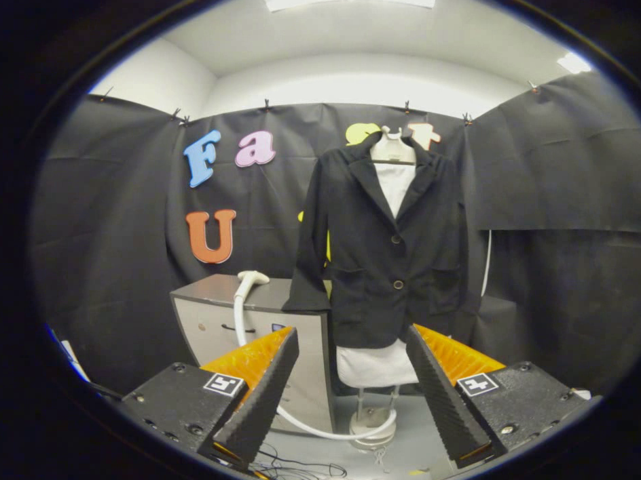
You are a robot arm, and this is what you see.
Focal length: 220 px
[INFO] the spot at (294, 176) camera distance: 21 in
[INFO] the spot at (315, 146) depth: 21 in
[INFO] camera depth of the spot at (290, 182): 21 in
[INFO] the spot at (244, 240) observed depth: 22 in
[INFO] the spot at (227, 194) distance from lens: 23 in
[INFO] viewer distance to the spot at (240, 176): 23 in
